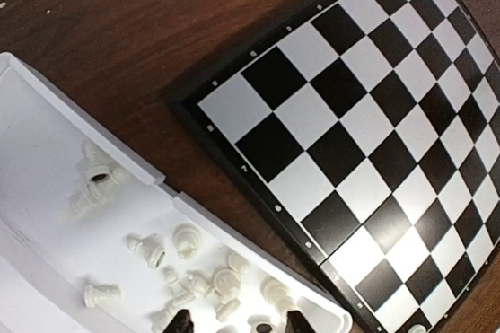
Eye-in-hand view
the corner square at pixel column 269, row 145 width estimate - 0.03 metres.
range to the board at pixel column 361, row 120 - 0.19 metres.
